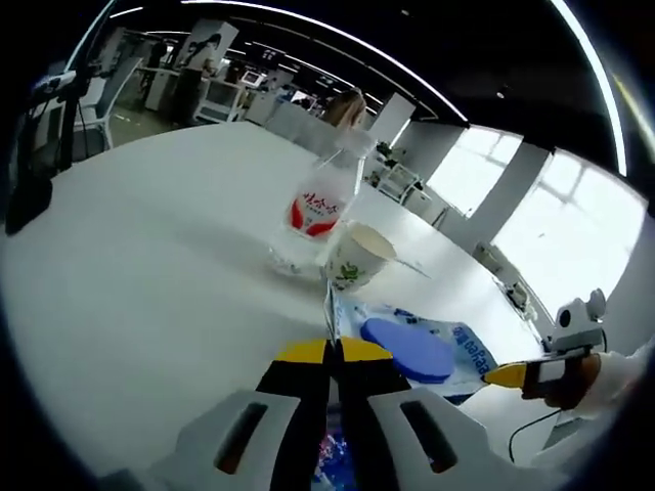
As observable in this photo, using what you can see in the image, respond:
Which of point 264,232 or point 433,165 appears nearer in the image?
point 264,232

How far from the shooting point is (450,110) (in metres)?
3.926

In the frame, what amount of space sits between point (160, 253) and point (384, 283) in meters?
0.325

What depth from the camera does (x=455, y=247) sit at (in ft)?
3.550

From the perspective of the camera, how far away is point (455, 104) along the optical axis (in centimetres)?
317.3

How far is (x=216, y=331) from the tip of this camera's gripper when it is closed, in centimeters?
9.9

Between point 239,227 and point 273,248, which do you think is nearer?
point 273,248

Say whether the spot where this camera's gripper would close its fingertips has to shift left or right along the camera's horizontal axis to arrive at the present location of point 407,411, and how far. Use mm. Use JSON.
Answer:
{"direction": "right", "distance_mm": 26}

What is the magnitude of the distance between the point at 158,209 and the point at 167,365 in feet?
0.624

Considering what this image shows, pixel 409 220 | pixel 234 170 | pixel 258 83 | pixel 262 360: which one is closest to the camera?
pixel 262 360

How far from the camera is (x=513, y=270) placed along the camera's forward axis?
6.056ft

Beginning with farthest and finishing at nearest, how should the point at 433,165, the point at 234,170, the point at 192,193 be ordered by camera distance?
the point at 433,165 → the point at 234,170 → the point at 192,193

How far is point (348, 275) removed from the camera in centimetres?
24.1

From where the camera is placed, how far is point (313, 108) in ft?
9.022

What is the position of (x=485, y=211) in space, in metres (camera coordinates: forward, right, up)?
(2.565, 2.201, 0.463)

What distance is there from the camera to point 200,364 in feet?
0.389

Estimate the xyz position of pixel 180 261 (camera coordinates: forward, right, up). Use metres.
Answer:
(0.175, -0.152, -0.018)

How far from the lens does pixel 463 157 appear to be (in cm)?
344.7

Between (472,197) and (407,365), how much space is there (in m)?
3.625

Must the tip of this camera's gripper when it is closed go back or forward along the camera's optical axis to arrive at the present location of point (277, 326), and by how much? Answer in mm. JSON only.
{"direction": "forward", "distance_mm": 63}

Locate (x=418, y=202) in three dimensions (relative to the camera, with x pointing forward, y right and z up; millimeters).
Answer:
(3284, 1359, 665)

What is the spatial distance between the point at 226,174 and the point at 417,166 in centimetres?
536.9

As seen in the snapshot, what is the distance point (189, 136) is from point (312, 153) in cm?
56.0

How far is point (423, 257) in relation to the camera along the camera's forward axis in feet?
1.912

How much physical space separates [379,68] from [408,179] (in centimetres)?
332.8

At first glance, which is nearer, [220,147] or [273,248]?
[273,248]

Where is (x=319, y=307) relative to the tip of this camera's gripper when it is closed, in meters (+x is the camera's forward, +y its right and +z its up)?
(0.112, -0.013, -0.022)
